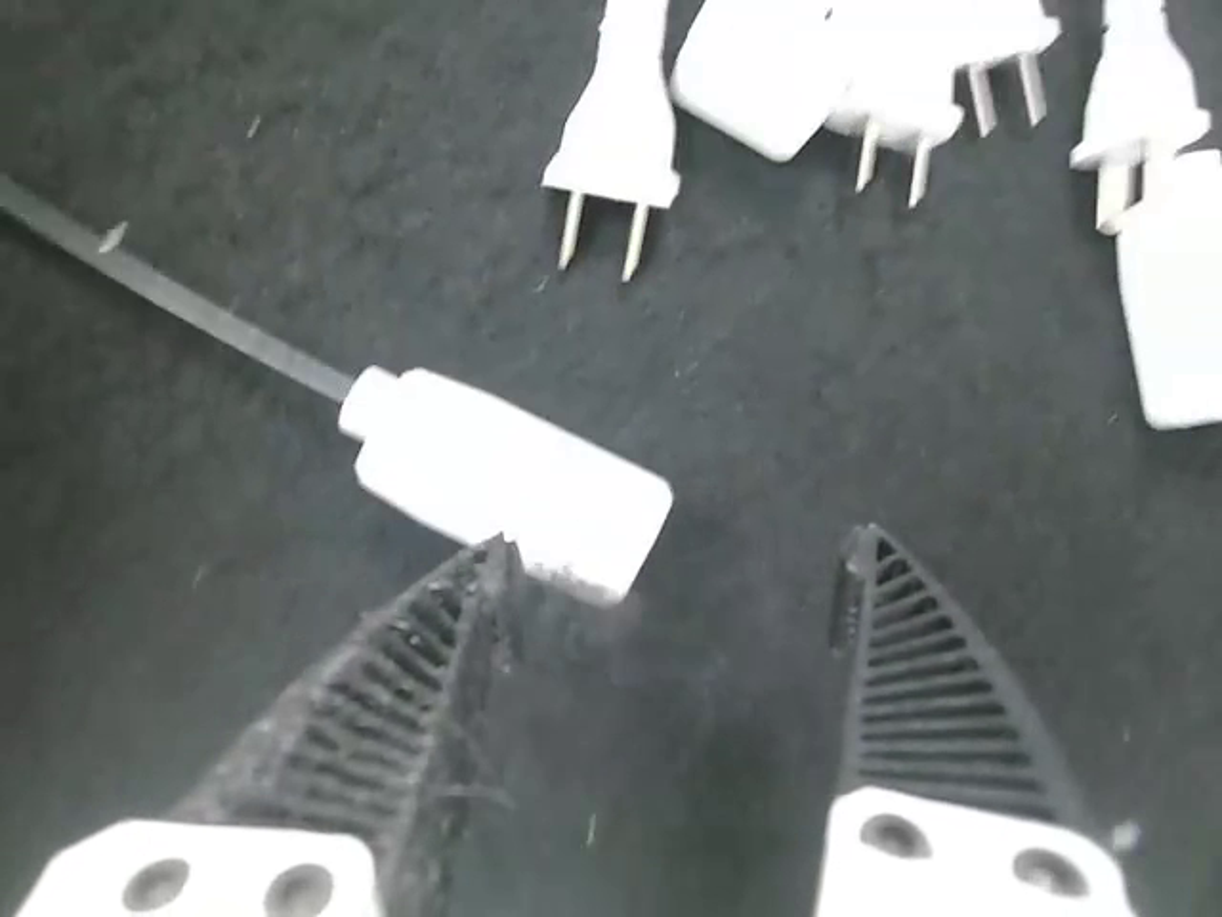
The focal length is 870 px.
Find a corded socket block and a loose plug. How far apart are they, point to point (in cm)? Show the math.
Corded socket block: at (506, 480), depth ≈ 14.4 cm
Loose plug: at (615, 144), depth ≈ 15.9 cm
Gap across the image ≈ 6.4 cm
Depth gap = 15.9 - 14.4 = 1.5 cm
Straight-line distance = √(gap across the image² + depth gap²) = √(6.4² + 1.5²) = 6.6 cm
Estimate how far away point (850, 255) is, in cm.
18.1
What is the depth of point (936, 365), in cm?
18.3
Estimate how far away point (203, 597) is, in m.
0.16
